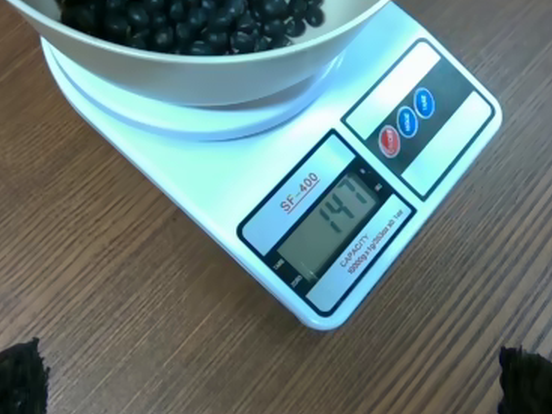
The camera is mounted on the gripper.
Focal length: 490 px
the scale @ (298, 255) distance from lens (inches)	8.4
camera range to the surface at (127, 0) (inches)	7.9
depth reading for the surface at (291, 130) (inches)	8.8
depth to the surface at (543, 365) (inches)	3.4
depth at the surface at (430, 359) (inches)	9.1
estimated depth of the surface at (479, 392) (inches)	9.0
